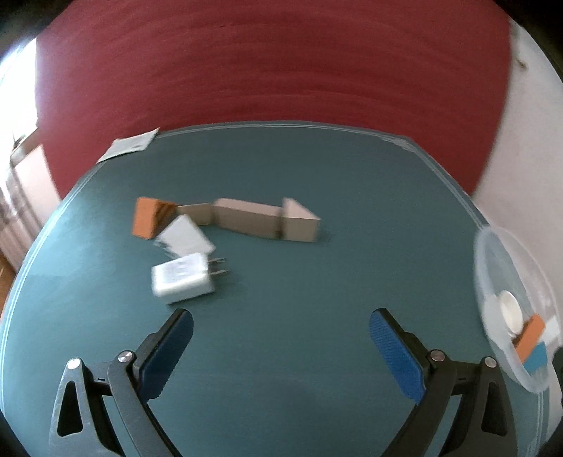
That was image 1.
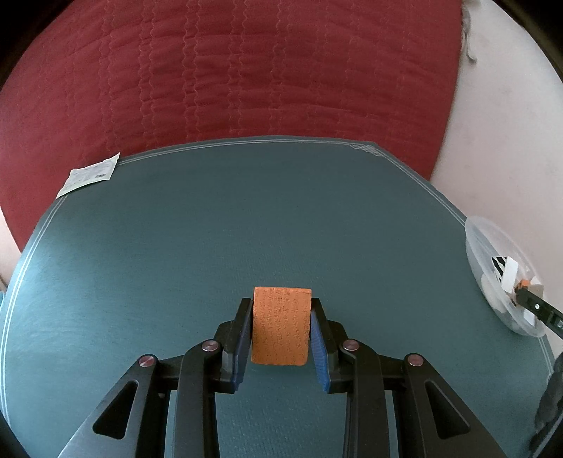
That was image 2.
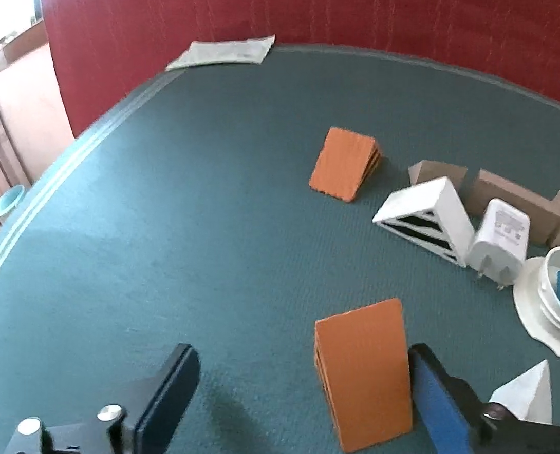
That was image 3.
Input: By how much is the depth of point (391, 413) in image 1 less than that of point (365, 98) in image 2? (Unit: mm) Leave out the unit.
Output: 366
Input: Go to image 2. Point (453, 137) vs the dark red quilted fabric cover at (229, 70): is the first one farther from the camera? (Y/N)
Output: Y.
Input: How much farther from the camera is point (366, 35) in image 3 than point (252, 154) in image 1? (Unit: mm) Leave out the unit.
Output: 115
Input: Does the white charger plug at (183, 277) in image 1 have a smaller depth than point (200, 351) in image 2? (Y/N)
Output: N.
